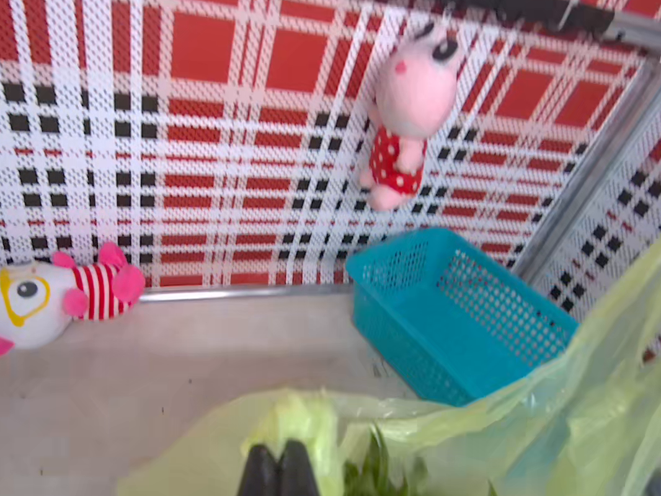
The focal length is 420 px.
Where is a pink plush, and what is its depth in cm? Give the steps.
Location: (418, 74)
Opposite edges: (373, 107), (440, 126)
Size in pixels = √((440 - 373)² + (126 - 107)²) = 70 px
Real size ≈ 8.0 cm
Depth = focal length × real size / size in pixels = 420 × 8.0 / 70 = 48.0 cm
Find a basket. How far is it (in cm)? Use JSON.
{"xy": [460, 325], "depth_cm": 70.5}
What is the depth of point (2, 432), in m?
0.442
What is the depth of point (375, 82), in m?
0.557
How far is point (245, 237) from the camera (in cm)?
67.1
